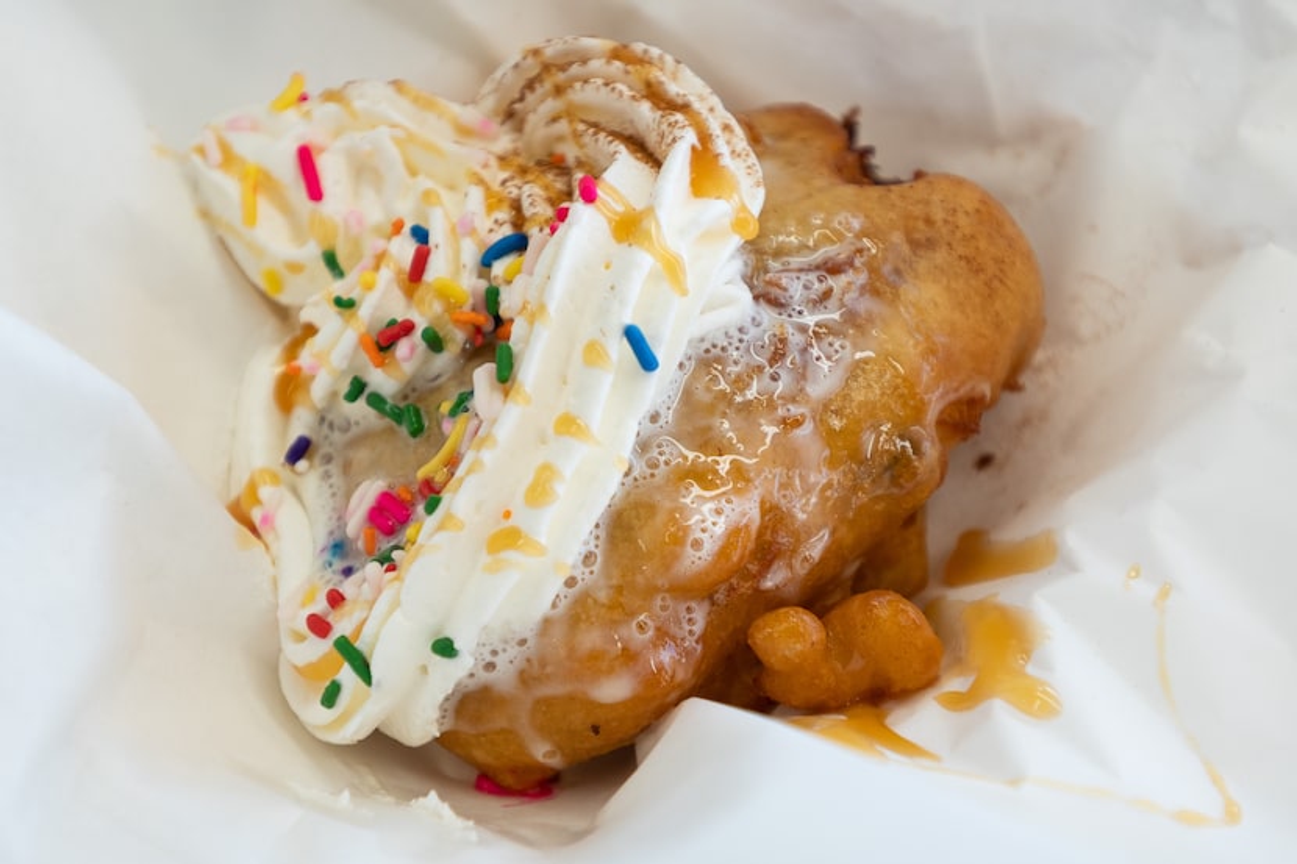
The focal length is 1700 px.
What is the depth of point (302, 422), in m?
0.24
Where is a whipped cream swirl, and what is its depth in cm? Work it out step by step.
Position in the image: (422, 314)
Opposite edges: (310, 727), (585, 39)
Span in the image = √((585 − 310)² + (727 − 39)²) = 741 px
Actual span ≈ 10.2 cm
Distance from the camera = focal length × actual span / span in the image = 1700 × 10.2 / 741 = 23.4 cm
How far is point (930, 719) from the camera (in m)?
0.21
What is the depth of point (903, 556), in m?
0.25
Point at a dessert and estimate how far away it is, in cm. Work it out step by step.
Position in the image: (597, 396)
Opposite edges: (241, 414), (1022, 364)
Span in the image = √((1022 − 241)² + (414 − 364)²) = 783 px
Actual span ≈ 10.6 cm
Distance from the camera = focal length × actual span / span in the image = 1700 × 10.6 / 783 = 23.0 cm
